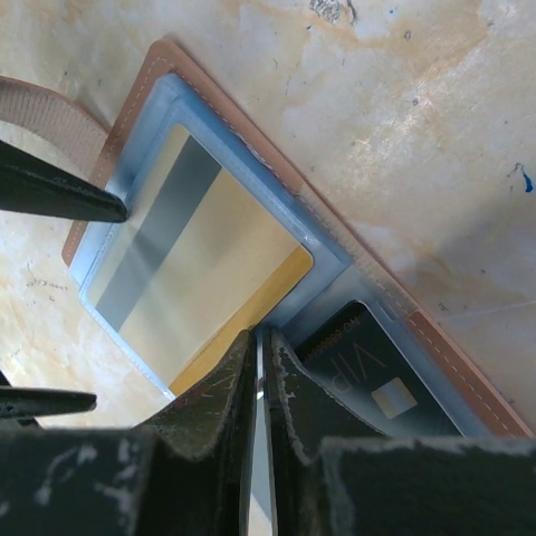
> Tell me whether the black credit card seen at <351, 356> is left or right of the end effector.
right
